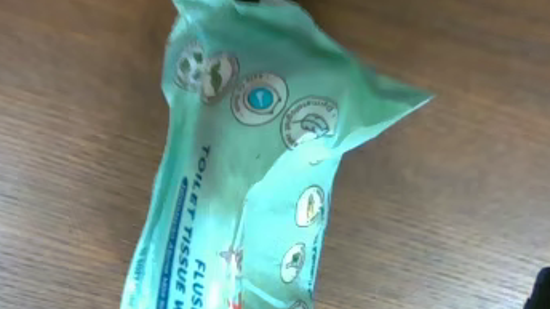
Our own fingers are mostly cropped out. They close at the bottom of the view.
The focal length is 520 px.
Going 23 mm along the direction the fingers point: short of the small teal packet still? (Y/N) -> Y.
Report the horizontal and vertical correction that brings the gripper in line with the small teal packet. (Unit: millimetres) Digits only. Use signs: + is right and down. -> (2, -23)
